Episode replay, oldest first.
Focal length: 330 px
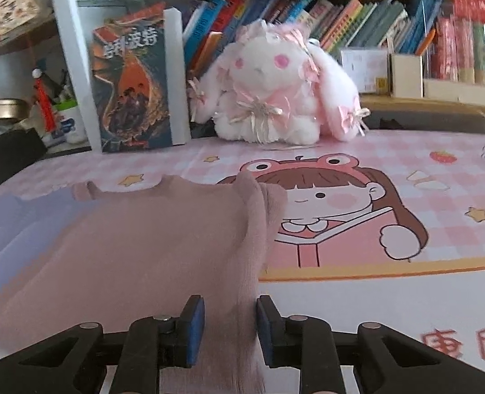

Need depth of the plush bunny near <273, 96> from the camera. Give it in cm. Measured from the camera, the plush bunny near <273, 96> is 42.6 cm away.
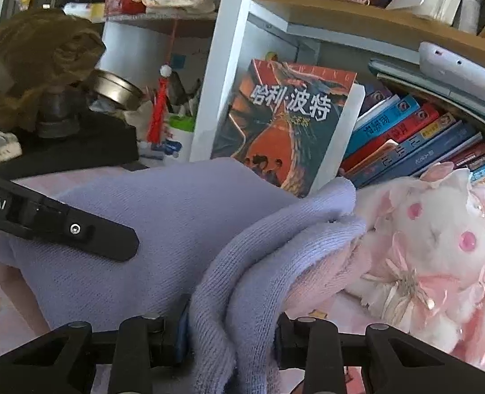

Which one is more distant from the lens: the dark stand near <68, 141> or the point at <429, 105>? Of the dark stand near <68, 141> and the point at <429, 105>, the one with the larger depth is the dark stand near <68, 141>.
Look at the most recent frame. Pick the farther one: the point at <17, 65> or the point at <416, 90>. For the point at <17, 65> versus the point at <416, 90>, the deeper object is the point at <17, 65>.
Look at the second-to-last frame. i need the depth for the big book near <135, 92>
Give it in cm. Looking through the camera, the big book near <135, 92> is about 50.0 cm away.
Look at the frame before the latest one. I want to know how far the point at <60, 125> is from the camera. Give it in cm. Judging by eye, the point at <60, 125> is 65.1 cm from the camera.
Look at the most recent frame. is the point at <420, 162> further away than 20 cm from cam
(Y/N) Y
